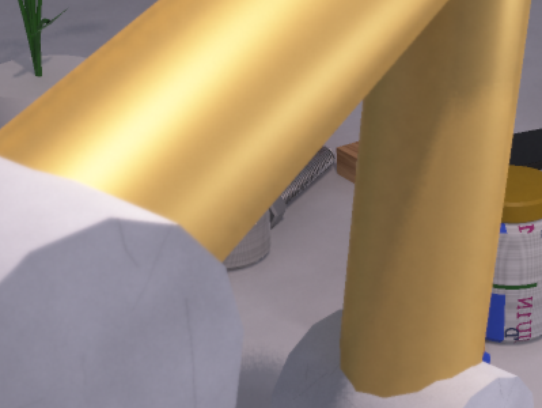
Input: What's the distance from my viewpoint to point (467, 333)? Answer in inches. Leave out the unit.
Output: 18.1
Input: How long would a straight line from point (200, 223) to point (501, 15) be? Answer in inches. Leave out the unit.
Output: 7.8
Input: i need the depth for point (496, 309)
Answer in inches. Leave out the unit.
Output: 30.9
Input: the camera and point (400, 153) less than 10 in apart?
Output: no
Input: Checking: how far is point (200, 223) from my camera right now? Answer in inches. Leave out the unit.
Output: 10.3
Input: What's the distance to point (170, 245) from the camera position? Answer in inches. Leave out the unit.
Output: 8.8
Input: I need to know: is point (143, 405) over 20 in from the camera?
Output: no
